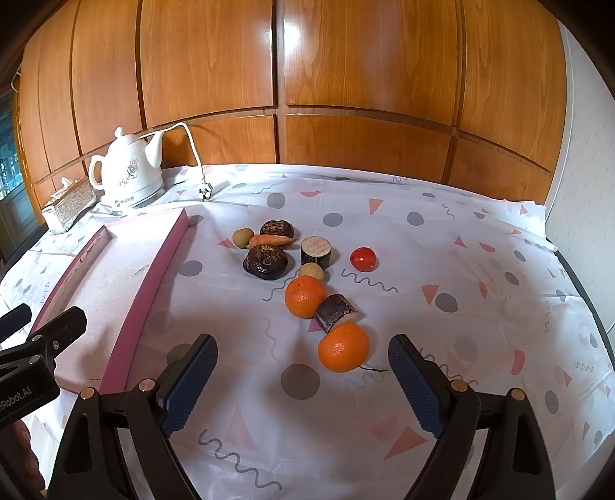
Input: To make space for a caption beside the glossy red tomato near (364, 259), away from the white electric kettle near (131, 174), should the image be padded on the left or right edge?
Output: right
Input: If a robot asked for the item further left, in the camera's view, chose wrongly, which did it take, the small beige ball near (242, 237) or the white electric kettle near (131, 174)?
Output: the small beige ball
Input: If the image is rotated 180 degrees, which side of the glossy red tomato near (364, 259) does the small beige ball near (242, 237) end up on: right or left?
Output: right
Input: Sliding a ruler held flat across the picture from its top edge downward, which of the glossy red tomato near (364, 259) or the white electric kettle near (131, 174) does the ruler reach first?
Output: the white electric kettle
